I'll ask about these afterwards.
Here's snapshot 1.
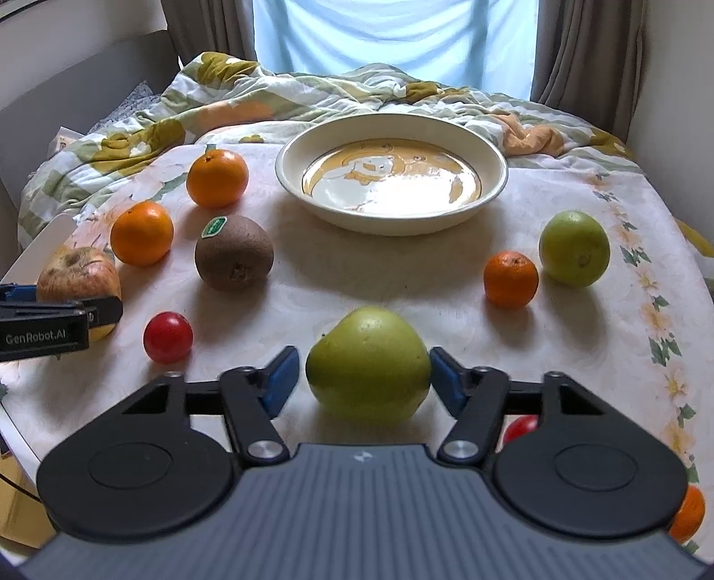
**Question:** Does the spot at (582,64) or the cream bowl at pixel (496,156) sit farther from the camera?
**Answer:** spot at (582,64)

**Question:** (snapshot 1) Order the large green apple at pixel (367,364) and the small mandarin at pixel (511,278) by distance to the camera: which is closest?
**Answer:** large green apple

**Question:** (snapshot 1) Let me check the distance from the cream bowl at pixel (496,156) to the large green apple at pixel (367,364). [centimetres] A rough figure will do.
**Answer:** 23

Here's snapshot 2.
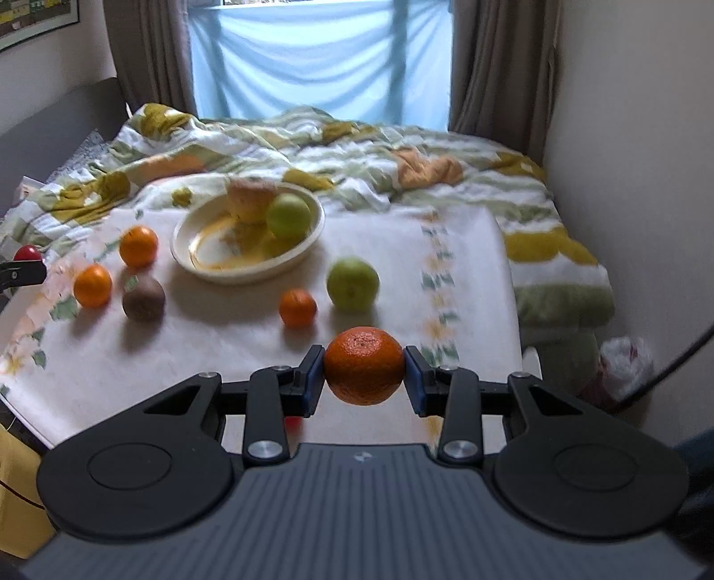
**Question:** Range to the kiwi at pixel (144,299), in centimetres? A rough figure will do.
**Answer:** 29

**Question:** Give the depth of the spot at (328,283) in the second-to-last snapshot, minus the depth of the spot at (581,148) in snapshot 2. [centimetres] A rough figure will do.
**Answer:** -65

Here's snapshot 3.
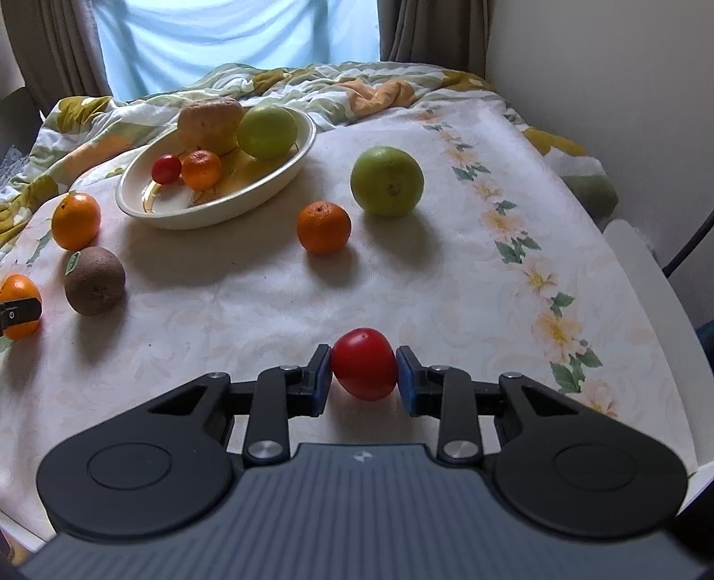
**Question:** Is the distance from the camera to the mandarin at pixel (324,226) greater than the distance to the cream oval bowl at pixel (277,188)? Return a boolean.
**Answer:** False

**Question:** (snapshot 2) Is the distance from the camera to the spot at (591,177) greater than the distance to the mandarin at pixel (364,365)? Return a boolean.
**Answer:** True

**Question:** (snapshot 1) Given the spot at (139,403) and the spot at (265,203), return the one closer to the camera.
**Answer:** spot at (139,403)

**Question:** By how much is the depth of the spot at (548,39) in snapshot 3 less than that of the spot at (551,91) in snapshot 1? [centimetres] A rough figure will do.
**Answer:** 34

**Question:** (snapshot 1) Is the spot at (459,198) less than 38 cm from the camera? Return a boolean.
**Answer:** True

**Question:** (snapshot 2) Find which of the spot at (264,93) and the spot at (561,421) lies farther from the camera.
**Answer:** spot at (264,93)

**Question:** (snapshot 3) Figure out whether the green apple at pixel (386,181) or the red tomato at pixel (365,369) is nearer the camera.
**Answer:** red tomato

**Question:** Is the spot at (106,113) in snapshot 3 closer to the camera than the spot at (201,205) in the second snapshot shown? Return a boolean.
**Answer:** False

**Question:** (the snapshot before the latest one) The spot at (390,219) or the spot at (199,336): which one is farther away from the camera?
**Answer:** spot at (390,219)

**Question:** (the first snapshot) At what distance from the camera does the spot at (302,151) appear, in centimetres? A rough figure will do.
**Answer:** 30

